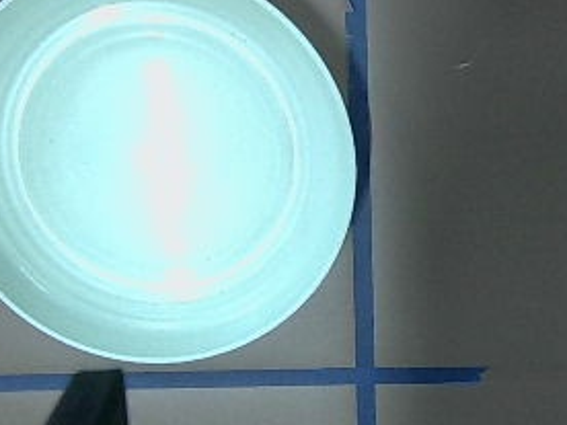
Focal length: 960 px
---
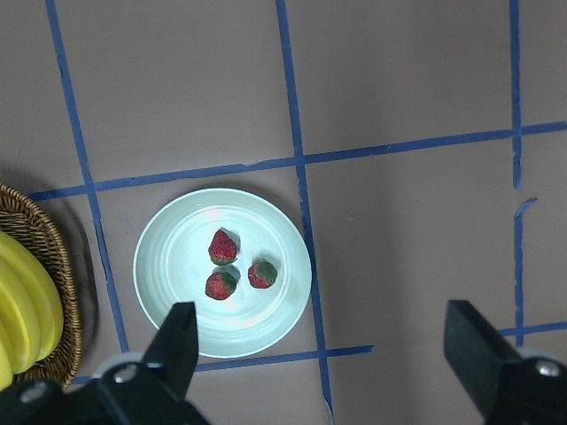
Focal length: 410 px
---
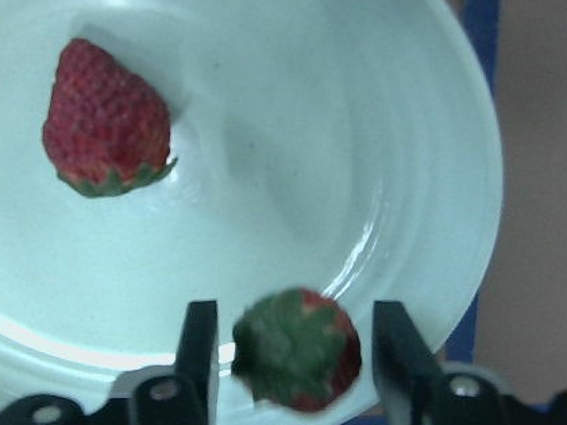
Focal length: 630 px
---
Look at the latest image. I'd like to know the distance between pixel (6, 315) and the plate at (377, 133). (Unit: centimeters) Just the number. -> 13.5
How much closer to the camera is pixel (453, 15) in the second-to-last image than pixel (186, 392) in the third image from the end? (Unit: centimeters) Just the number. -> 9.3
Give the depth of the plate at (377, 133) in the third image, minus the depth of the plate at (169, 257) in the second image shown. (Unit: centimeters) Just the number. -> -30.7
